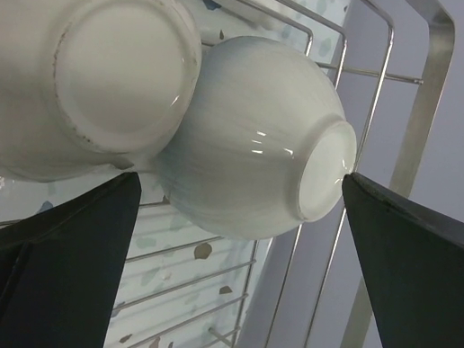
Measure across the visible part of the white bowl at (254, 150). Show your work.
Physical size: about 9.9 cm
Edges: (221, 235), (304, 57)
Apparent size = sqrt((304 - 221)^2 + (235 - 57)^2) = 196 px
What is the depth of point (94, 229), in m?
0.107
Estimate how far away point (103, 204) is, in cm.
11.4
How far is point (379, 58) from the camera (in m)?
0.351
